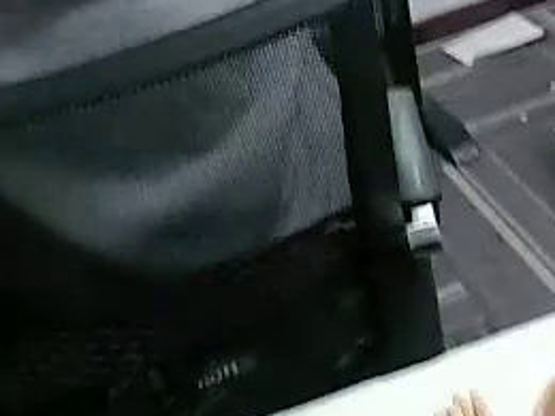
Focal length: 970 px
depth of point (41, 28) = 700 mm
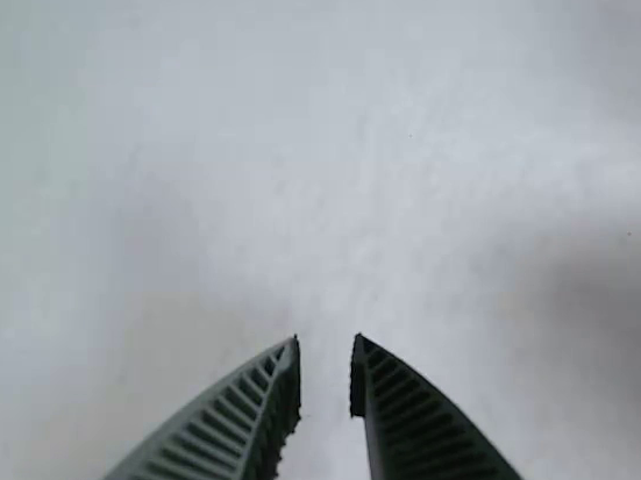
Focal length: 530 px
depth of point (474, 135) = 193 mm
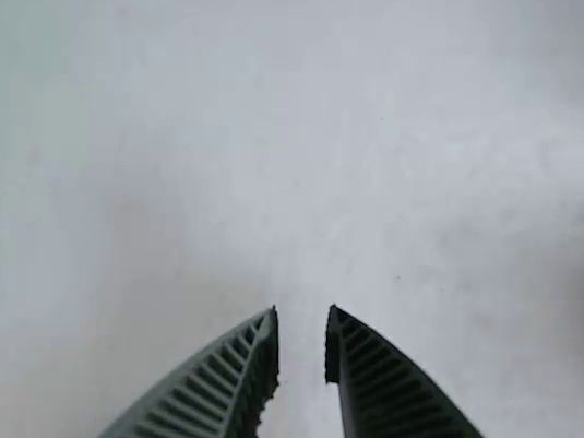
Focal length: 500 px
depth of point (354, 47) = 208 mm
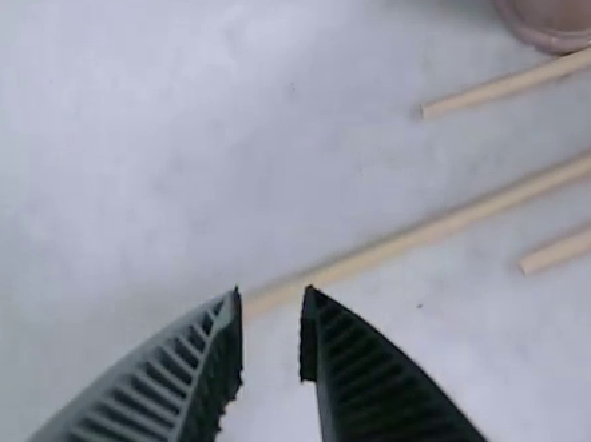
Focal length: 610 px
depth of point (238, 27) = 184 mm
